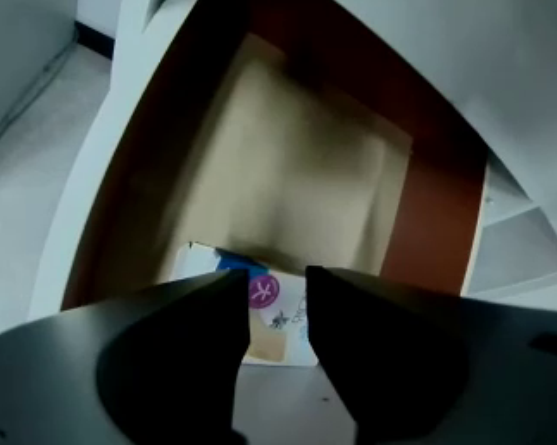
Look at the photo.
[INFO] 3D dist the open drawer @ x=288, y=144 to the surface at x=200, y=266: 12.7 cm
[INFO] the open drawer @ x=288, y=144 distance from lens: 22.5 cm
[INFO] the surface at x=438, y=25 range from camera: 6.3 cm
[INFO] dist the surface at x=149, y=87 to the surface at x=338, y=176: 20.0 cm
[INFO] estimated 3D distance, the surface at x=352, y=264 to the surface at x=54, y=25: 82.0 cm
[INFO] distance from the surface at x=438, y=25 to the surface at x=247, y=78: 16.8 cm
